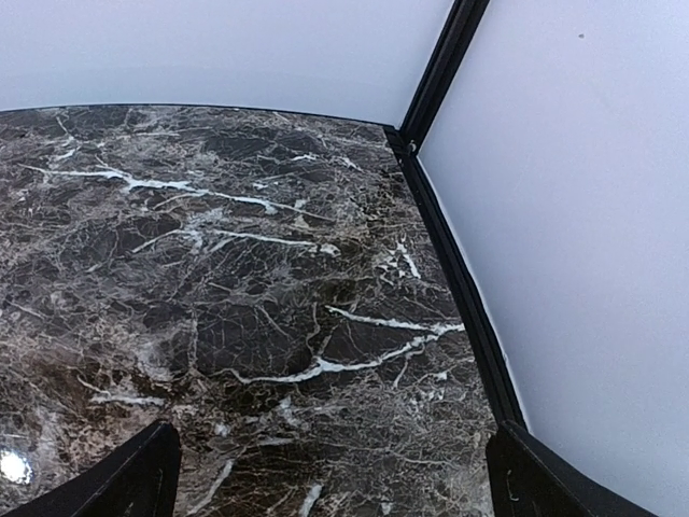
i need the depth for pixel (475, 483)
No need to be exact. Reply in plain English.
From where the picture was taken, pixel (475, 483) is about 210 millimetres away.
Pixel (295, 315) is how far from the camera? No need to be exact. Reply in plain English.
Pixel (295, 315) is at a depth of 262 millimetres.
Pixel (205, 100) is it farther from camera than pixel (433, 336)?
Yes
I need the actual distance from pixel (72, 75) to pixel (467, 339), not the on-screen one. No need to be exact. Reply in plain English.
Measured point to point, pixel (72, 75) and pixel (467, 339) are 533 millimetres apart.
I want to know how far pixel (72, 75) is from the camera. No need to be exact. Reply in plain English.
Relative to the camera, pixel (72, 75) sits at a depth of 344 millimetres.
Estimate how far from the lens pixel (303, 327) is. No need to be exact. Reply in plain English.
From where the picture was taken, pixel (303, 327) is about 256 millimetres away.
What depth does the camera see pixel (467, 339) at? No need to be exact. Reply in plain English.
Pixel (467, 339) lies at roughly 285 millimetres from the camera.
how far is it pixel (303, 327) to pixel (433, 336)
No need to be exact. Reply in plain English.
distance from pixel (303, 327) to pixel (433, 336) is roughly 103 millimetres
